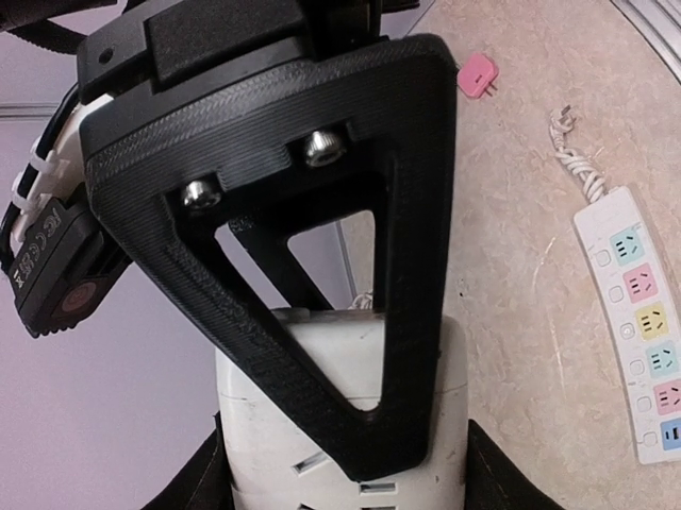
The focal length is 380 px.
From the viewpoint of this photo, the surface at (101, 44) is 0.051 m away.
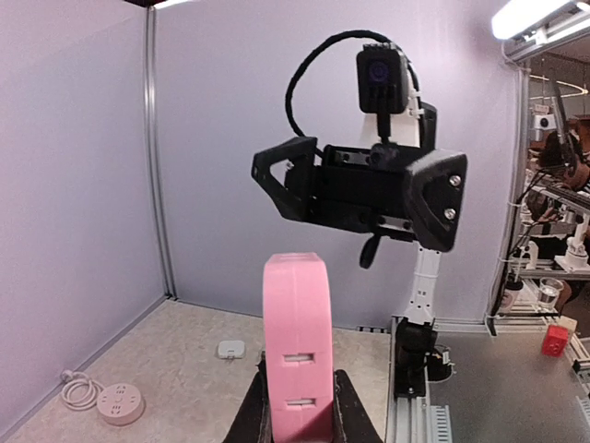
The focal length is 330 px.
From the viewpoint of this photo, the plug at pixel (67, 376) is 0.588 m away.
